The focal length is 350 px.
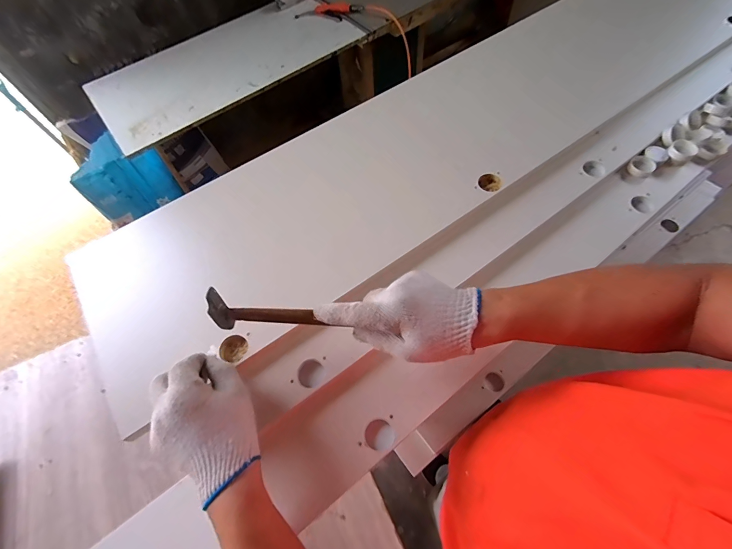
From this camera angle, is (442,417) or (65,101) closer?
(442,417)

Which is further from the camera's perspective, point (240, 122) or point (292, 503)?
point (240, 122)

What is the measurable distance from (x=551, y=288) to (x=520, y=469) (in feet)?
0.590

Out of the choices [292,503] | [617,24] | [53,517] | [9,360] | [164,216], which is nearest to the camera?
[292,503]

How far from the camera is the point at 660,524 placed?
0.666 feet

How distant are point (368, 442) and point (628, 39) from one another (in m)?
1.209

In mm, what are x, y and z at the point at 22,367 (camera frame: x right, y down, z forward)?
(-799, 217, 809)

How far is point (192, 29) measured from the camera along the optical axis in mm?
1577

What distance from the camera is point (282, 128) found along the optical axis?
2.013 m

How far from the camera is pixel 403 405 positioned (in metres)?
0.437

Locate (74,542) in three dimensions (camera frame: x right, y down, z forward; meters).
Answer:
(-0.526, 0.484, 0.627)

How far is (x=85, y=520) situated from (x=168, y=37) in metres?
1.805

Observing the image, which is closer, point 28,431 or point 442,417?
point 442,417

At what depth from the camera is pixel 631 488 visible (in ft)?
0.758

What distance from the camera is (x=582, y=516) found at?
0.802ft

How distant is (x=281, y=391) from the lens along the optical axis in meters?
0.420

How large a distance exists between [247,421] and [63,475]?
63.9cm

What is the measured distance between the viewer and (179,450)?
327 mm

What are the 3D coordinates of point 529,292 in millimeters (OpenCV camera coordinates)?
(170, 18, 362)

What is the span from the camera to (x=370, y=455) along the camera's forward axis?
0.405 m

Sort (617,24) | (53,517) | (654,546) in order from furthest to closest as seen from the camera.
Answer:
(617,24), (53,517), (654,546)

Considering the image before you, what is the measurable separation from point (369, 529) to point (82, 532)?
523 millimetres

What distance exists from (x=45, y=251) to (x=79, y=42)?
1.146 m
